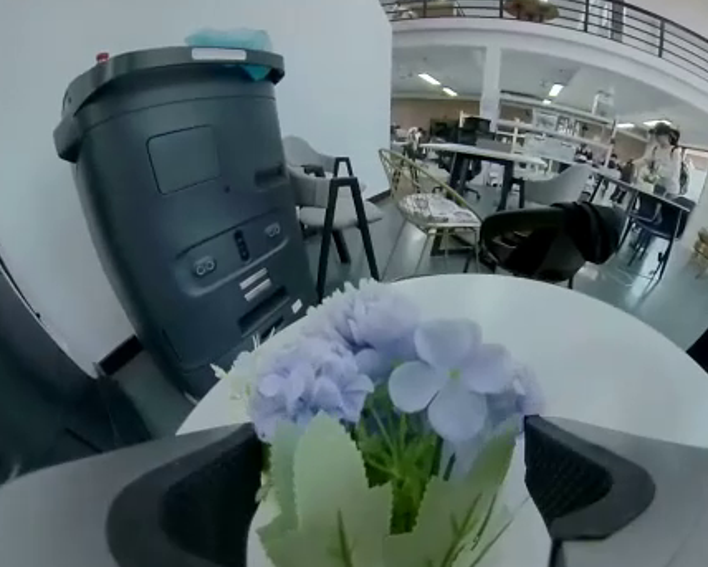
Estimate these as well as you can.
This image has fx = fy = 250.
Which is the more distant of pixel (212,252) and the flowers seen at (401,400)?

pixel (212,252)

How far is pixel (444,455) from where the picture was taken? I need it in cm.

7.7

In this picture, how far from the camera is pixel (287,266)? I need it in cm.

84.0

